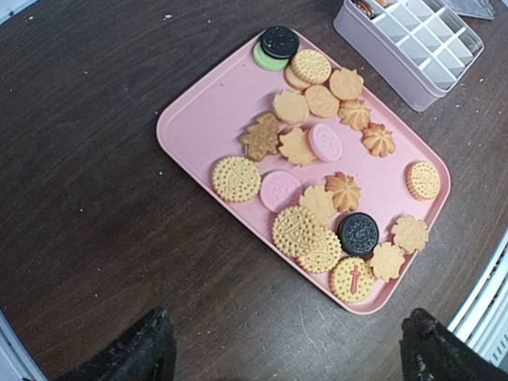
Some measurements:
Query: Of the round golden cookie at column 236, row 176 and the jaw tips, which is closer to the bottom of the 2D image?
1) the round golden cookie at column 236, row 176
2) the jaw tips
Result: 2) the jaw tips
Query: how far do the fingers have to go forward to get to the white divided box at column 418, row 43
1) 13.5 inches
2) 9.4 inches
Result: 1) 13.5 inches
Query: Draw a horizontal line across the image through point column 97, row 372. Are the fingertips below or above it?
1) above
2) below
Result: 1) above
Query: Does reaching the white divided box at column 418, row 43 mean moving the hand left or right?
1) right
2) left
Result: 1) right
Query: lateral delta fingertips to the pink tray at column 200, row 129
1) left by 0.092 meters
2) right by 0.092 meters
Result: 1) left by 0.092 meters
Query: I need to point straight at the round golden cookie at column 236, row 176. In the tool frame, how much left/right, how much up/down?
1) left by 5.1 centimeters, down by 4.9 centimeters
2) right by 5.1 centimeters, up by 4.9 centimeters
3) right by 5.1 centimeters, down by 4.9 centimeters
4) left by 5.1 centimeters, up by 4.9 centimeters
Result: 1) left by 5.1 centimeters, down by 4.9 centimeters
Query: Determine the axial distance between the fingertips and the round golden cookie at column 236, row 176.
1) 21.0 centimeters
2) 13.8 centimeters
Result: 1) 21.0 centimeters
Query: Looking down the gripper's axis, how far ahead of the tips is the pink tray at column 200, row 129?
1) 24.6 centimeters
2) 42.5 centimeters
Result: 1) 24.6 centimeters
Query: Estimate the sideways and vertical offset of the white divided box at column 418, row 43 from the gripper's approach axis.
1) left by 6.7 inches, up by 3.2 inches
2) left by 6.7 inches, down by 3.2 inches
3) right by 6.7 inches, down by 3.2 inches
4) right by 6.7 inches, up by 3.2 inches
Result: 4) right by 6.7 inches, up by 3.2 inches
